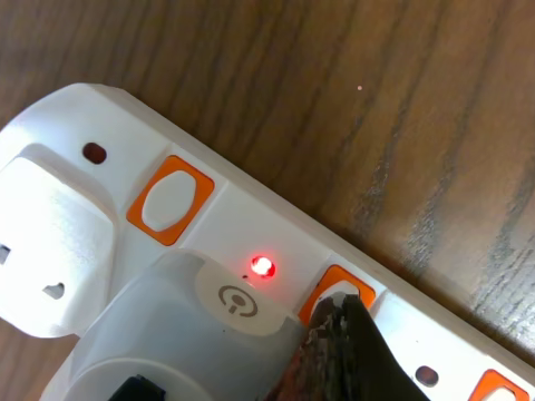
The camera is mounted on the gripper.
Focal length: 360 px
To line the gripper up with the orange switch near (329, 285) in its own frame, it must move 0.6 centimeters up.
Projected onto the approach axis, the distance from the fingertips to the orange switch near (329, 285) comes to 1.1 centimeters.
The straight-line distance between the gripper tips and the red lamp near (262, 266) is 2.4 centimeters.
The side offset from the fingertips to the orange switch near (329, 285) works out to 0.2 centimeters right.
